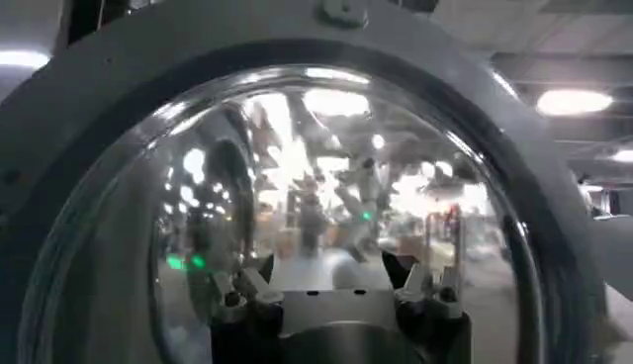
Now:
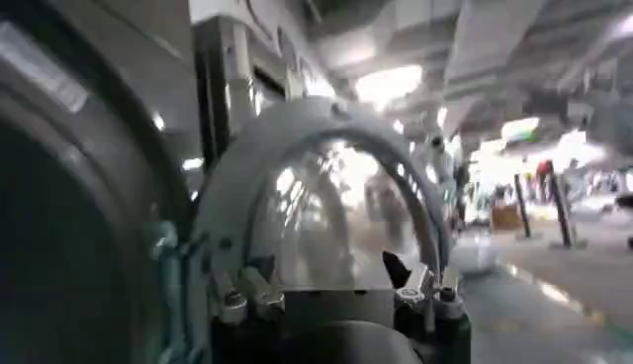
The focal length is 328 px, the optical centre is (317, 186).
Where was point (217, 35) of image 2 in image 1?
out of view
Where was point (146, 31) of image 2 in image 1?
out of view
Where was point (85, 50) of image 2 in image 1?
out of view
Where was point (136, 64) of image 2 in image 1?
out of view
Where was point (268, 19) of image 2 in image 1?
out of view
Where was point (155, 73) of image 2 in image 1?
out of view
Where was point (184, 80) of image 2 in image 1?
out of view
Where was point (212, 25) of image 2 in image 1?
out of view
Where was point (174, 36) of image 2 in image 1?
out of view
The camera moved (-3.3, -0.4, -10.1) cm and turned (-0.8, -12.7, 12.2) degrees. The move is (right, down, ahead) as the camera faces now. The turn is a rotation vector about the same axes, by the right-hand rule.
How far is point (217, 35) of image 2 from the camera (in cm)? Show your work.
In image 1: out of view, so can't triangulate
Depth ≈ 59.1 cm
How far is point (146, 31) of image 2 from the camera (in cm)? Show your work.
In image 1: out of view, so can't triangulate
Depth ≈ 39.1 cm
